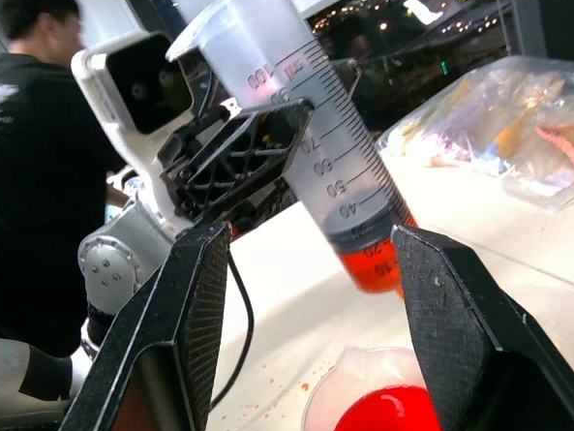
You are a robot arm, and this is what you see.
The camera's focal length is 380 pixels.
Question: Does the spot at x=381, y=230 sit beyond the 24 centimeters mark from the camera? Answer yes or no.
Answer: no

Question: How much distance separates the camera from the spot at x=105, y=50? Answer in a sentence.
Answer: I'd estimate 17.6 centimeters.

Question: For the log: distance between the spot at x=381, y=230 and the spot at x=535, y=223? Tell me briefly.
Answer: Roughly 34.1 centimeters in a straight line.

